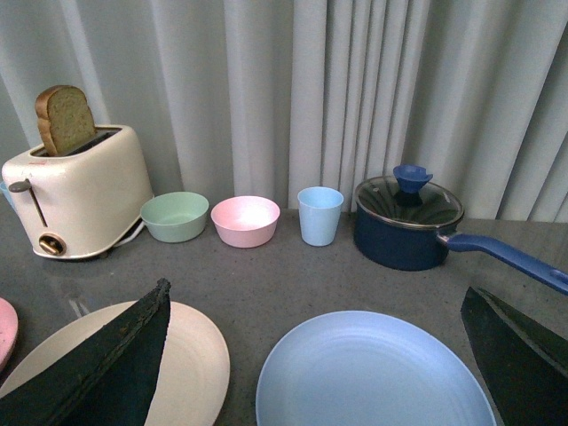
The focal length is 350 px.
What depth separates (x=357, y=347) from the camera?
1.349 feet

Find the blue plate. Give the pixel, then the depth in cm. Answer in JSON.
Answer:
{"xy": [373, 373], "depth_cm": 38.4}

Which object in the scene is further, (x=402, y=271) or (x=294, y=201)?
(x=294, y=201)

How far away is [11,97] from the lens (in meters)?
0.600

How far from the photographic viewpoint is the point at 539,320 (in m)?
0.462

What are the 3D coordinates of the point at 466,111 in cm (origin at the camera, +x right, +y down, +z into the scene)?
(31.1, -18.1, 59.9)

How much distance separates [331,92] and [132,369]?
56.8 cm

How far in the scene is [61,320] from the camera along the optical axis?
17.69 inches

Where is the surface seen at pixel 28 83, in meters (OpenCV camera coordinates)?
(-0.436, -0.228, 0.598)

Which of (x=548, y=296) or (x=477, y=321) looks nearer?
(x=477, y=321)

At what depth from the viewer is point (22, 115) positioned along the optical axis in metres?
0.616

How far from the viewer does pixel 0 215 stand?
0.665 meters

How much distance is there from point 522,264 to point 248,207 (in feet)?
1.403

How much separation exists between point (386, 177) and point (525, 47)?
289mm

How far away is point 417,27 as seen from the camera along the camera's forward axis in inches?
20.48

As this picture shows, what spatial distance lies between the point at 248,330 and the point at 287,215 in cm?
29.0

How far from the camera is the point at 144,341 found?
0.270 feet

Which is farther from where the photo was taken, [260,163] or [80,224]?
[260,163]
